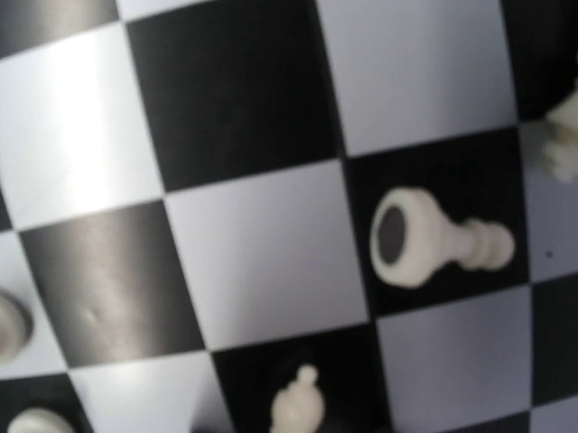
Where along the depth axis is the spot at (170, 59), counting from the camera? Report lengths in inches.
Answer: 2.9
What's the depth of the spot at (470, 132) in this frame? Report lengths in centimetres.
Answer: 7.5
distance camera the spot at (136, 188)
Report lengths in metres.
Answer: 0.078
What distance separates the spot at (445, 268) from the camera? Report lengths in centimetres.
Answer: 8.1
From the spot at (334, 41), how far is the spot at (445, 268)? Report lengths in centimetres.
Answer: 4.4
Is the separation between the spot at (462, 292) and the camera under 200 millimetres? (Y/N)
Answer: Y
